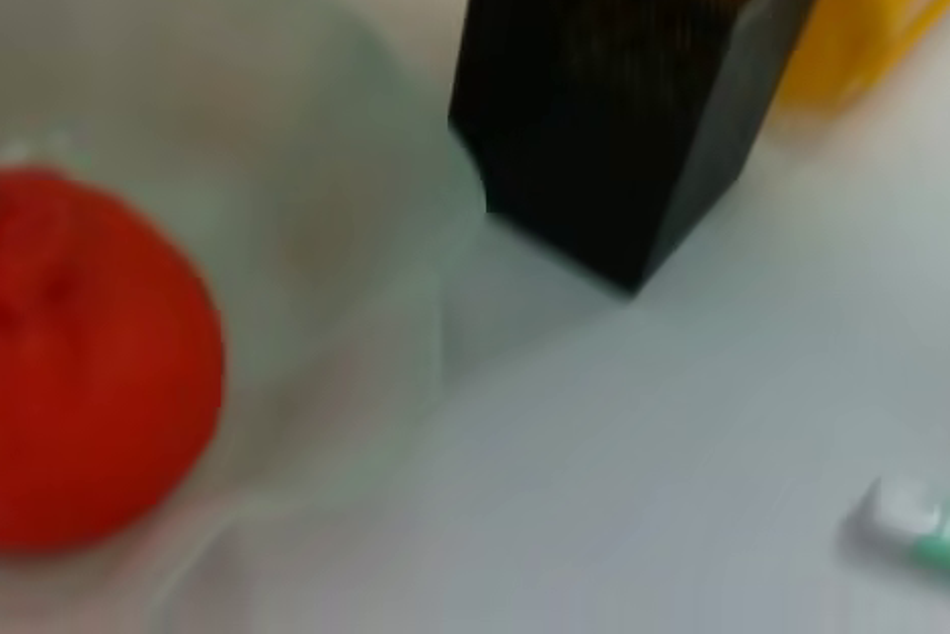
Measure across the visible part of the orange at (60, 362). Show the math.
True size: about 7.9 cm
Edges: (60, 173), (60, 549)
Apparent size = 549 - 173 = 376 px
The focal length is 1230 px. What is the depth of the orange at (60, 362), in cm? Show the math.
Depth = focal length * true size / apparent size = 1230 * 7.9 / 376 = 25.8 cm
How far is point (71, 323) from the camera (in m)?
0.253
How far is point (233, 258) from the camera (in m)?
0.337
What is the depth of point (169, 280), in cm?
27.9
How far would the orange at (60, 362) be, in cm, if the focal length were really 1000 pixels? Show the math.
Depth = focal length * true size / apparent size = 1000 * 7.9 / 376 = 21.0 cm
